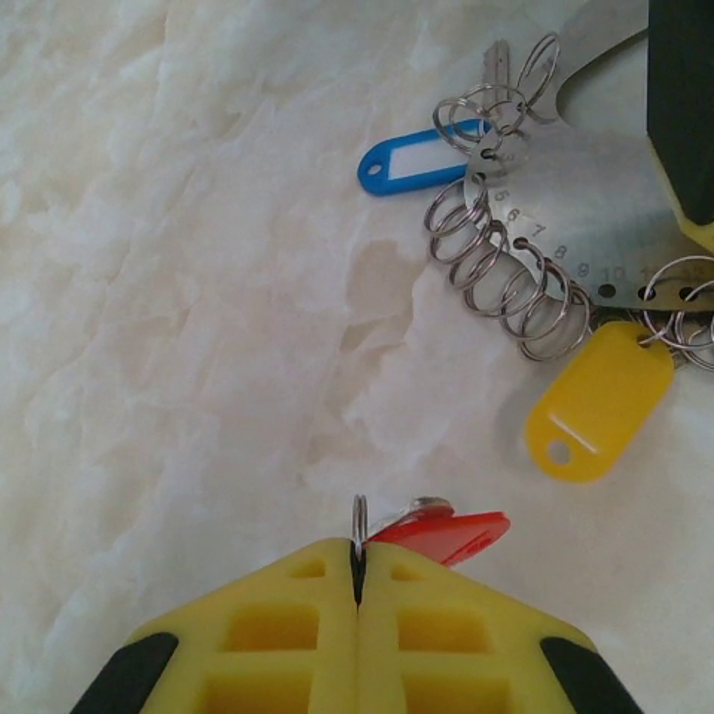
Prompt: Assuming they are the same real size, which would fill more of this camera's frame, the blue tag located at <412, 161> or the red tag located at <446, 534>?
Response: the red tag

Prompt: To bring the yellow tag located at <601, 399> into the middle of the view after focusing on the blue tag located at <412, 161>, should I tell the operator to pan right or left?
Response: right

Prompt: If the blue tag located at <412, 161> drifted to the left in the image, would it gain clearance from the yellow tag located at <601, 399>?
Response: yes

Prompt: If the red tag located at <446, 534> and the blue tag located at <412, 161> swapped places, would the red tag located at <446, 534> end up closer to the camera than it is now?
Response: no

